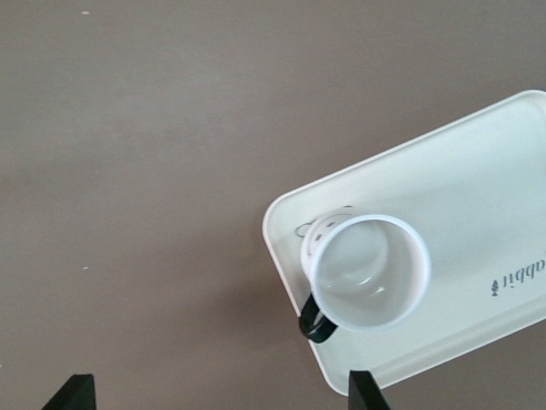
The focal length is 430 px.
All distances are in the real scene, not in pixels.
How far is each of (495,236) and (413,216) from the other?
0.088m

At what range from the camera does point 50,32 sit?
14.79 inches

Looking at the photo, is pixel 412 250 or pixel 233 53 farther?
pixel 233 53

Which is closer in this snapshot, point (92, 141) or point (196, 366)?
point (92, 141)

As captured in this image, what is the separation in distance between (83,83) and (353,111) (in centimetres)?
24.9

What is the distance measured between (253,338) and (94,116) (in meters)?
0.259

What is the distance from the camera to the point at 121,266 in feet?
1.321

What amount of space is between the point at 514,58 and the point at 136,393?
0.490 m

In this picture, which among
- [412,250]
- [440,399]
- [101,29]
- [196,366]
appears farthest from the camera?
[440,399]

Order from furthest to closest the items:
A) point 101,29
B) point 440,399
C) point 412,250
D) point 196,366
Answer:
point 440,399, point 196,366, point 101,29, point 412,250

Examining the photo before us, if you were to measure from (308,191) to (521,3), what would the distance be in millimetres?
263

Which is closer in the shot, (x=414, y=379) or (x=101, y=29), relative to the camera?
(x=101, y=29)

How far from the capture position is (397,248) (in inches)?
15.26

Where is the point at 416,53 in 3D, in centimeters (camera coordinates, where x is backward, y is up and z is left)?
(-41.0, 14.0, -13.3)

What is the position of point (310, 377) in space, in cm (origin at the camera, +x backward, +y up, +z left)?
(-43.2, -17.5, -3.8)

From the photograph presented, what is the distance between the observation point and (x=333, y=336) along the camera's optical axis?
0.429 metres

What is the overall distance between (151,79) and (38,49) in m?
0.103

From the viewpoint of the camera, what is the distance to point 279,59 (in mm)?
398

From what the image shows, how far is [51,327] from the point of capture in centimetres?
40.2

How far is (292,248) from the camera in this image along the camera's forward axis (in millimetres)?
414

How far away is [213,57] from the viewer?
39.2cm

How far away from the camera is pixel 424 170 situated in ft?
1.376

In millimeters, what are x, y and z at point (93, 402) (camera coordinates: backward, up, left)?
(-144, -69, 63)
